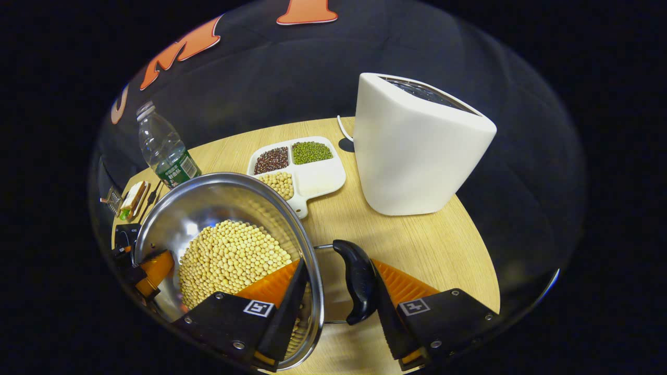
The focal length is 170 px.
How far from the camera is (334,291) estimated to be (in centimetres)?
12.8

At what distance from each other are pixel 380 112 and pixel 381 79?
0.227 ft

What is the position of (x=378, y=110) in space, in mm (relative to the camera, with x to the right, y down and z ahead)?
(37, -79, 124)

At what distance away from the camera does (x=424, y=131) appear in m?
0.093

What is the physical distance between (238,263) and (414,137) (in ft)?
0.669

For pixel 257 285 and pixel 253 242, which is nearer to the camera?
pixel 257 285

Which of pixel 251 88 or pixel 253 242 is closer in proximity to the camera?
pixel 253 242

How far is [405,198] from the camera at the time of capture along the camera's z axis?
0.146 metres

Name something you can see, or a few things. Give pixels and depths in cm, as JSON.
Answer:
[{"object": "divided bean tray", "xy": [318, 180], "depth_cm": 20.9}, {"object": "pot", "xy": [208, 198], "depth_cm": 15.4}, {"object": "white toaster", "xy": [417, 146], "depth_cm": 10.3}]

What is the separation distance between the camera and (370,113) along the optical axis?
0.149 meters

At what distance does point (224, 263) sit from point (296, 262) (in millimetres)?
89

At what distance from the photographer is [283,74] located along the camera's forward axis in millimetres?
294

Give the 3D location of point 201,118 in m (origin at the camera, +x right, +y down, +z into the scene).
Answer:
(-0.369, -0.231, 0.310)

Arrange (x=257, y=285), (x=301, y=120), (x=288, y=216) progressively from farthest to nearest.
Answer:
(x=301, y=120), (x=288, y=216), (x=257, y=285)

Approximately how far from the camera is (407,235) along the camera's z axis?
0.164m

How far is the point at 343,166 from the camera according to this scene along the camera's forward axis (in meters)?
0.243

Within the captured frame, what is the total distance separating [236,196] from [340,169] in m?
0.135

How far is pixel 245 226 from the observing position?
170mm
